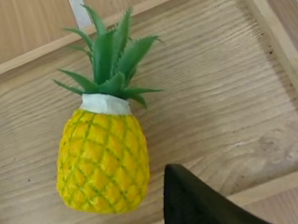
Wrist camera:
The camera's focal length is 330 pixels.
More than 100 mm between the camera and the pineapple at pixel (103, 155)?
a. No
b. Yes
b
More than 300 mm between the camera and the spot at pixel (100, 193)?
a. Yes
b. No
b
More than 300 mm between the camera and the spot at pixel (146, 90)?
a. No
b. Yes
a
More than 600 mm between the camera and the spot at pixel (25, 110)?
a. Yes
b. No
b
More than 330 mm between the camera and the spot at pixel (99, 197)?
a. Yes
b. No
b
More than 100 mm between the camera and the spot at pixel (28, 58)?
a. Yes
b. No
a
